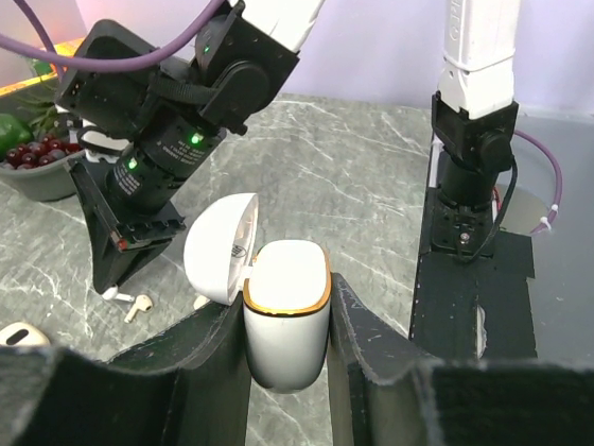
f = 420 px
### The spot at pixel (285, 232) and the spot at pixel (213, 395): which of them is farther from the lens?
The spot at pixel (285, 232).

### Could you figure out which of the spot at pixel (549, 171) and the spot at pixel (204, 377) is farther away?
The spot at pixel (549, 171).

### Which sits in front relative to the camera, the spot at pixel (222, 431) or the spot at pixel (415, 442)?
The spot at pixel (415, 442).

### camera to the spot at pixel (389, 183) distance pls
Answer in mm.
Roughly 570 millimetres.

